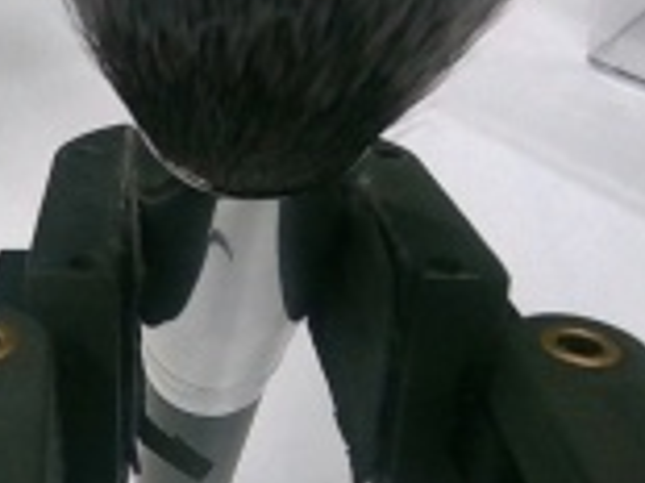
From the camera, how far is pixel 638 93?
291mm

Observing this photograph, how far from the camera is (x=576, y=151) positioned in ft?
0.909

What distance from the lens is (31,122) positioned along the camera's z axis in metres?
0.322

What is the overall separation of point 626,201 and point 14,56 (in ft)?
0.771

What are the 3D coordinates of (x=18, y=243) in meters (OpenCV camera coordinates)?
(-0.098, 0.001, 0.280)

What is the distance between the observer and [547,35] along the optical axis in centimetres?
31.5

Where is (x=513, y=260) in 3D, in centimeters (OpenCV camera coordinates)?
(4.9, 0.5, 25.3)

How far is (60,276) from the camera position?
2.84 inches

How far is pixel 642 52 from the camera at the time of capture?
11.15 inches

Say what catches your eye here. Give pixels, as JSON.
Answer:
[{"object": "brush", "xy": [255, 102]}]

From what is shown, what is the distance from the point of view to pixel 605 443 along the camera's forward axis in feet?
0.212

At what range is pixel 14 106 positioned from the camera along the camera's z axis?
0.332 m
